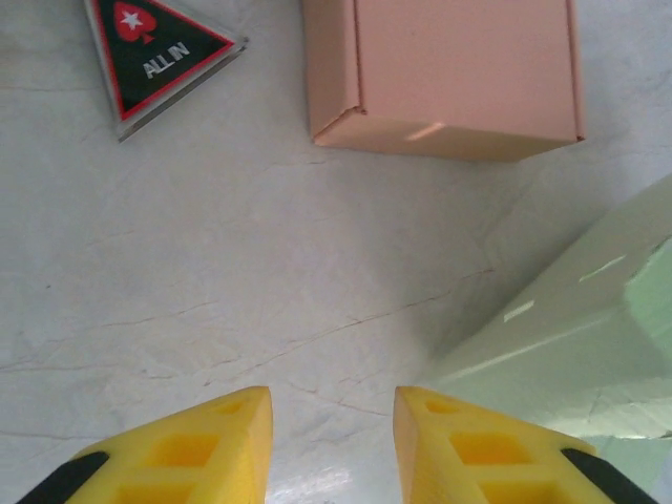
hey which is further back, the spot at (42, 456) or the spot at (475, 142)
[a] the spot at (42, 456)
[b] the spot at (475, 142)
[b]
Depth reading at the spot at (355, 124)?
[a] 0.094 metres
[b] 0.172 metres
[b]
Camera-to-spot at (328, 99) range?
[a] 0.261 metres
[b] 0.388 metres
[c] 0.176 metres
[c]
